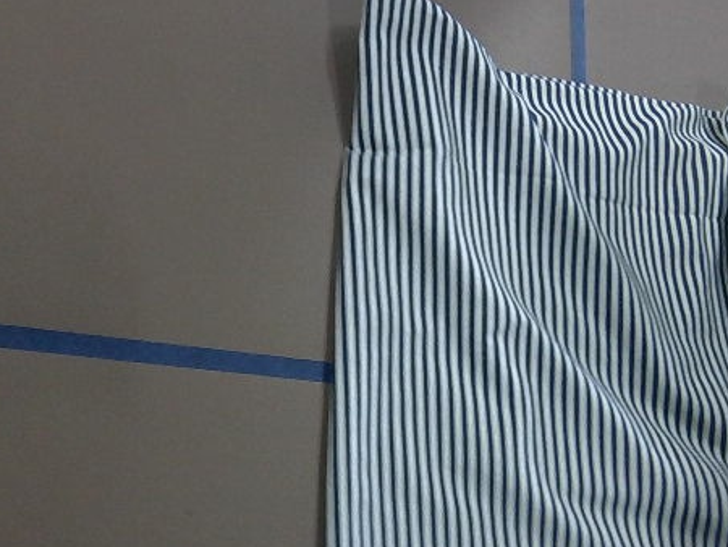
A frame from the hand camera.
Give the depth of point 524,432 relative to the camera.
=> 36.8 cm
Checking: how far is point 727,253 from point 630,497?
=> 16.0 cm
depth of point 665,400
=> 39.6 cm
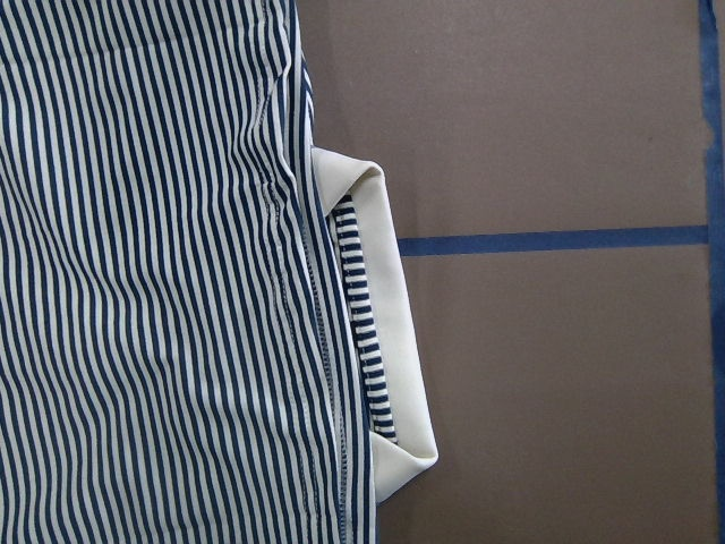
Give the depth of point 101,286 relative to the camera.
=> 27.1 cm
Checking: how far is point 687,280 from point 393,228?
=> 16.1 cm
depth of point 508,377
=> 28.2 cm
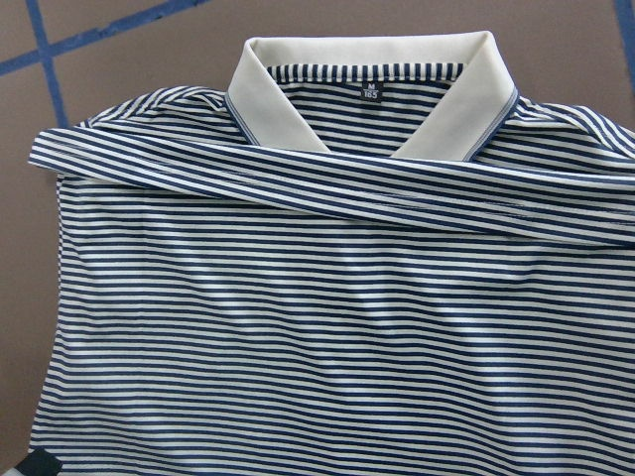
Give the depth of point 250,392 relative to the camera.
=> 33.0 cm
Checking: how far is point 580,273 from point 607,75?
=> 12.5 cm
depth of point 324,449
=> 32.4 cm
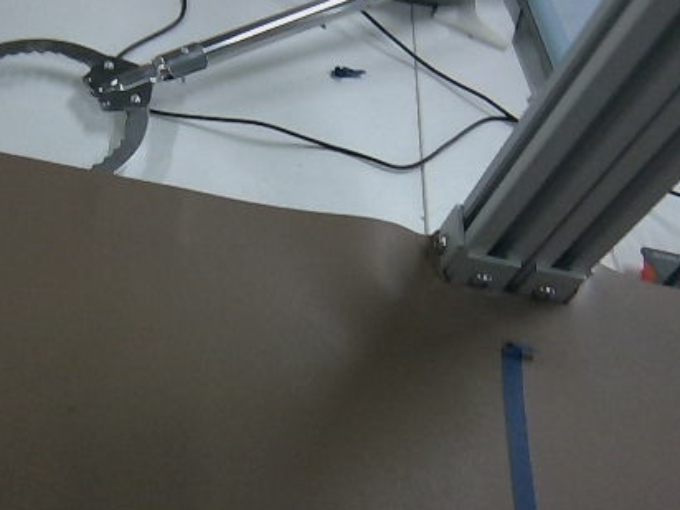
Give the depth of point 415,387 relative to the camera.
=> 33.4 cm
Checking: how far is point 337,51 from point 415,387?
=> 37.9 cm
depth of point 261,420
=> 30.2 cm
